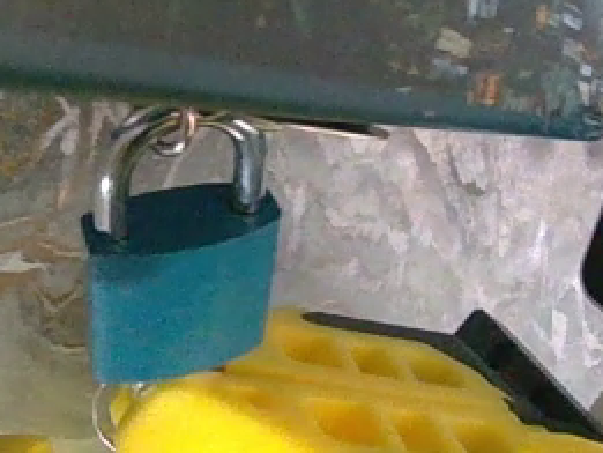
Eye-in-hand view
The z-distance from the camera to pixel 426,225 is 28 centimetres.
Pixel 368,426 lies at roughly 14 centimetres from the camera.
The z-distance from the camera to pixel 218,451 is 13 centimetres.
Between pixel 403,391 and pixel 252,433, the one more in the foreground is pixel 252,433.
